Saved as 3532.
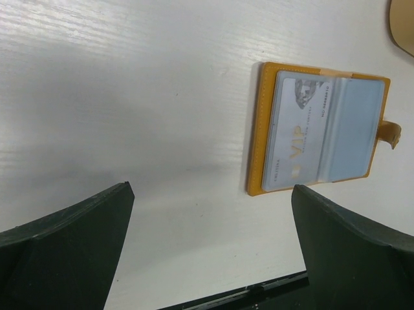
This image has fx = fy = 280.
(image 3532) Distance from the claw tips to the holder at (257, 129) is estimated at seventy-eight millimetres.
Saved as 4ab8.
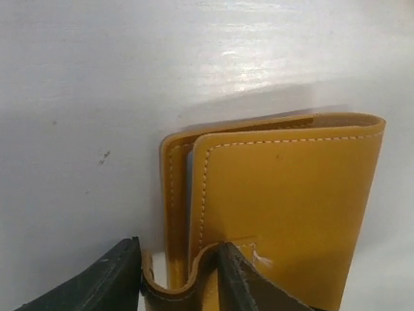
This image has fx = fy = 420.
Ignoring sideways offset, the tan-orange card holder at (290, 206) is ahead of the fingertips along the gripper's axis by thirteen millimetres.
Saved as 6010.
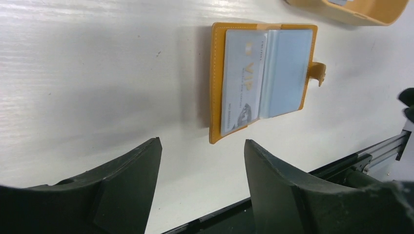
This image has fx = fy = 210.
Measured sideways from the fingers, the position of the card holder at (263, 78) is sixty millimetres right.
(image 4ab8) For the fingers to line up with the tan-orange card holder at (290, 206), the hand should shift forty millimetres right.
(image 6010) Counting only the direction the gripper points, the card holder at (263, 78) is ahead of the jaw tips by ninety-one millimetres.
